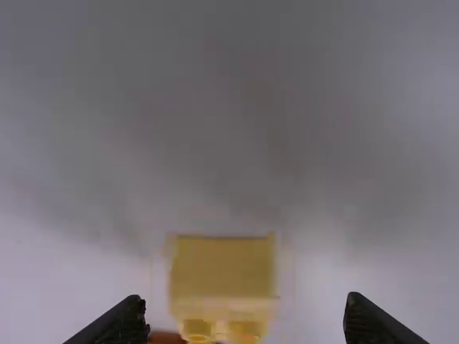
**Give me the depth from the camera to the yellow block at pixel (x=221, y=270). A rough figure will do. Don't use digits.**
Four inches

